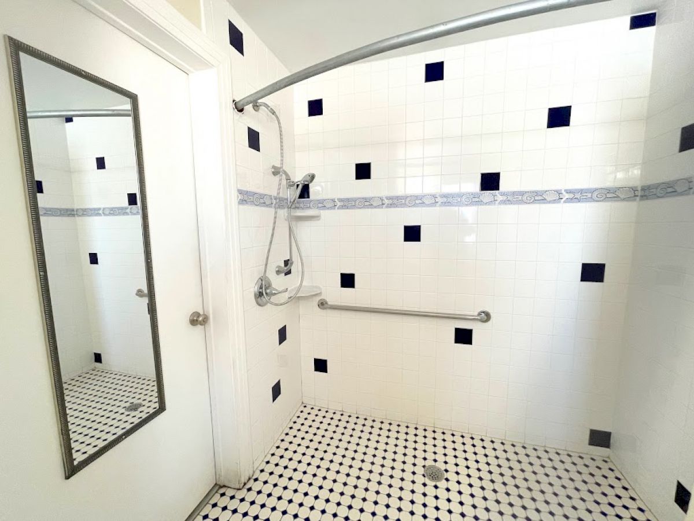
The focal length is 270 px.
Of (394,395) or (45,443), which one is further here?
(394,395)

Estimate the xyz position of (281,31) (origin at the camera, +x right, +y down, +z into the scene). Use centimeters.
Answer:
(-32, -111, 132)

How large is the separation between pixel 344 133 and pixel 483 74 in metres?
0.78

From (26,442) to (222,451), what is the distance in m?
0.80

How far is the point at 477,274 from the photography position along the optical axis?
152 cm

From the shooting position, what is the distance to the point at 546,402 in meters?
1.50

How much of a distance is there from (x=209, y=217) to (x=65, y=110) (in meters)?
0.50

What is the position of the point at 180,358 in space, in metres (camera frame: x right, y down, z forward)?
(-0.68, 0.40, 1.12)

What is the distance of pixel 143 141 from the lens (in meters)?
0.94

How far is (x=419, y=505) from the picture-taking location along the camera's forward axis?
1.21 metres

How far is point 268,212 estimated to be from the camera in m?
1.46

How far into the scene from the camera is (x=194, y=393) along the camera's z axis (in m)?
1.19

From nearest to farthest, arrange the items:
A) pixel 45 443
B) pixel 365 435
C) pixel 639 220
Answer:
pixel 45 443 < pixel 639 220 < pixel 365 435

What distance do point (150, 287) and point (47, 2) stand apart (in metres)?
0.81

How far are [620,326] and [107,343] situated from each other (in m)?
2.20

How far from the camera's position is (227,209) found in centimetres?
116

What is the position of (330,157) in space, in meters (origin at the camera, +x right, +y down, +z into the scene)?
(-0.10, -0.64, 1.68)

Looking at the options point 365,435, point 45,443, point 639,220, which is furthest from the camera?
point 365,435

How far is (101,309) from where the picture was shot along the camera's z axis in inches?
33.4

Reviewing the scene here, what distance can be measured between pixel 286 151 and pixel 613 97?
166 cm

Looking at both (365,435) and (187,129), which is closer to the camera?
(187,129)

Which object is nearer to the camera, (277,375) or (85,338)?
(85,338)

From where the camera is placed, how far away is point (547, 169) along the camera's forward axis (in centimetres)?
137
